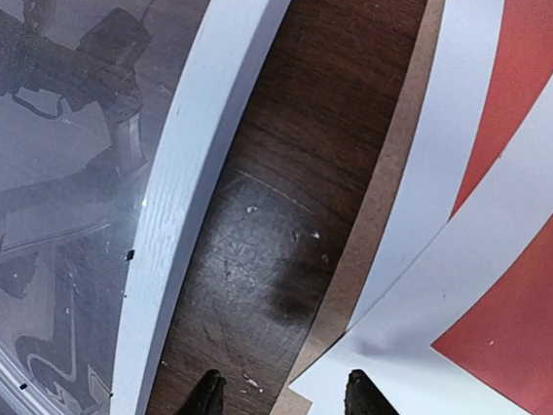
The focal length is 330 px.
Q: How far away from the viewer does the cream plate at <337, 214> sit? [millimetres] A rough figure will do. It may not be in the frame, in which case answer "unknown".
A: unknown
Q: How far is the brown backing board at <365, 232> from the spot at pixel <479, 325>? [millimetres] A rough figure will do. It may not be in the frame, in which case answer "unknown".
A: 51 mm
